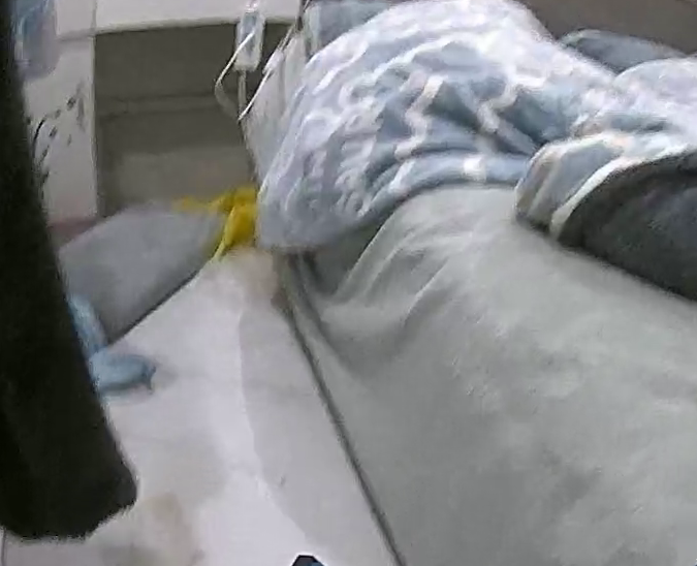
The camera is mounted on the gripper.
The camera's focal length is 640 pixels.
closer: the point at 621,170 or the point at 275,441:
point at 621,170
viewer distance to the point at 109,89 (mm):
1563
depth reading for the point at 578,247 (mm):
537
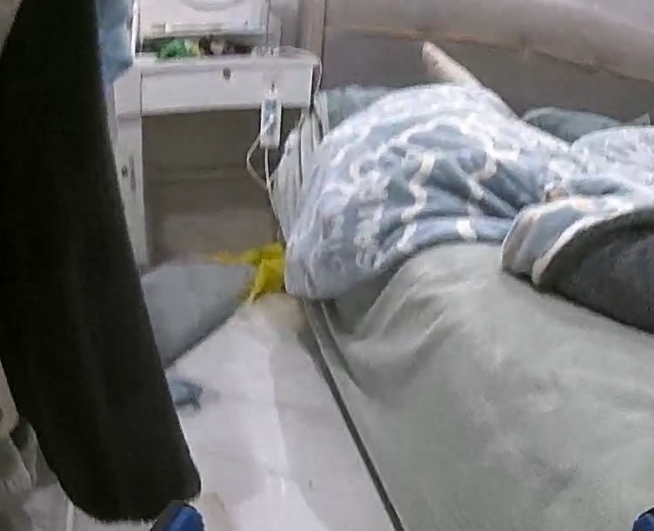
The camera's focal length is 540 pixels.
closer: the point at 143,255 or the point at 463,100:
point at 463,100
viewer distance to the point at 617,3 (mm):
1872
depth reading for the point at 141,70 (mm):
1340
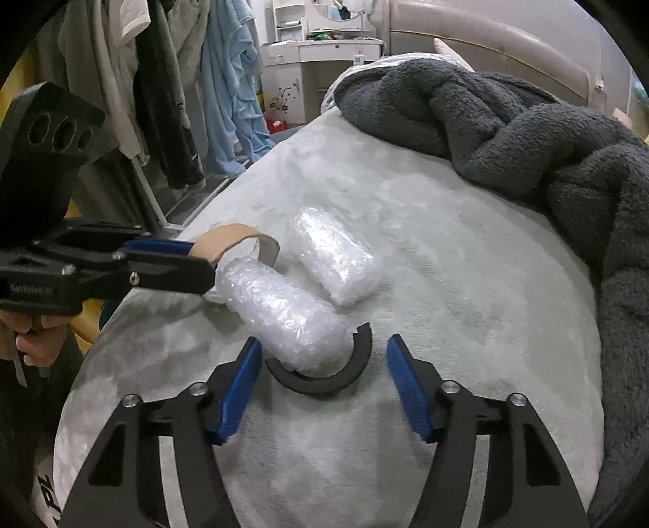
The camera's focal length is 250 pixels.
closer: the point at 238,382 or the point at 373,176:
point at 238,382
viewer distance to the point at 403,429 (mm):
94
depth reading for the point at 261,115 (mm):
1096
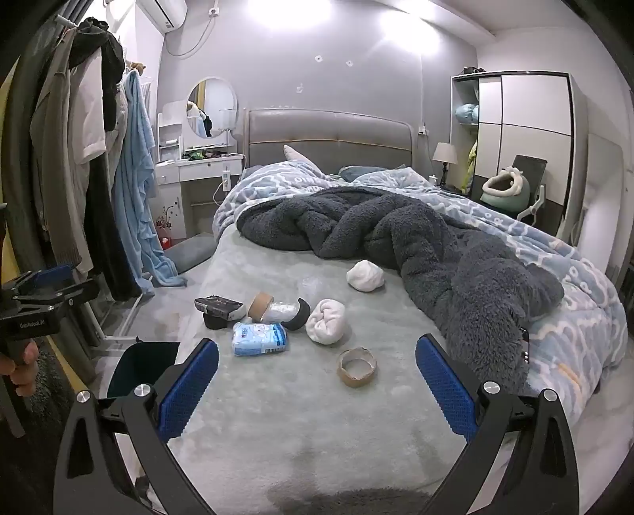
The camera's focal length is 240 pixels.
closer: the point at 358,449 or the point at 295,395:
point at 358,449
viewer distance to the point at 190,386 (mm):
77
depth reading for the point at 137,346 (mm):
482
